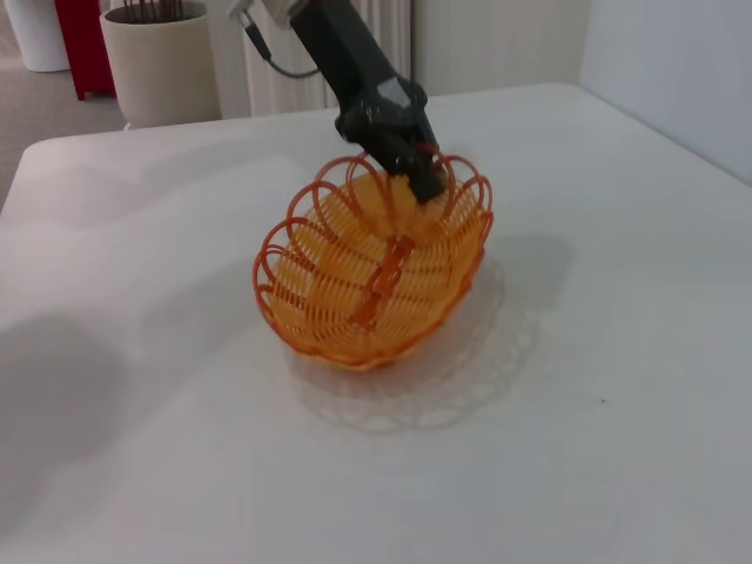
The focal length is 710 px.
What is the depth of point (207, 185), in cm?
61.6
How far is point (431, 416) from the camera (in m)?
0.36
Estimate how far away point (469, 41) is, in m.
1.48
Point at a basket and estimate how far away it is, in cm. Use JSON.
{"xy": [377, 272], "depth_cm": 43.8}
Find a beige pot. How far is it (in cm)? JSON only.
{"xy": [159, 59], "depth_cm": 203.6}
